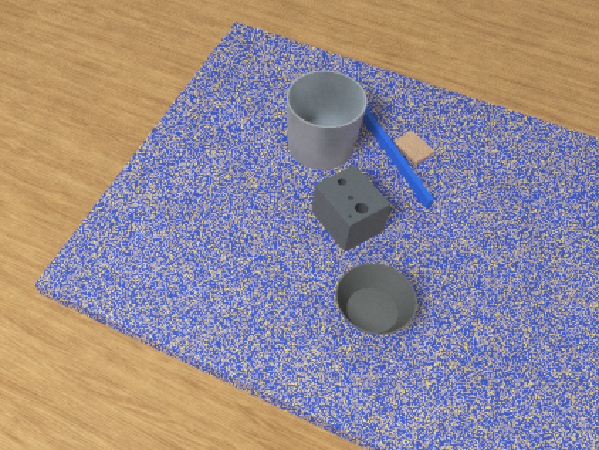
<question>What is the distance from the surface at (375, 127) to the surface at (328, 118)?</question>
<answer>7.4 cm</answer>
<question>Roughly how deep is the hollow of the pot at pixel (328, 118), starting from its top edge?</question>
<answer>9.5 cm</answer>
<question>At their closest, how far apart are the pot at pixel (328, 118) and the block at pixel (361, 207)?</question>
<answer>4.4 cm</answer>
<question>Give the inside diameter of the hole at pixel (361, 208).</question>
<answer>1.7 cm</answer>
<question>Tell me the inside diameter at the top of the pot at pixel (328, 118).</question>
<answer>10.8 cm</answer>
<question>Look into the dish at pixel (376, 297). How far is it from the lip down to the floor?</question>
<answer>3.2 cm</answer>
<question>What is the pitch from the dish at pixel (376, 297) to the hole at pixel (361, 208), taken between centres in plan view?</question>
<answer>12.0 cm</answer>
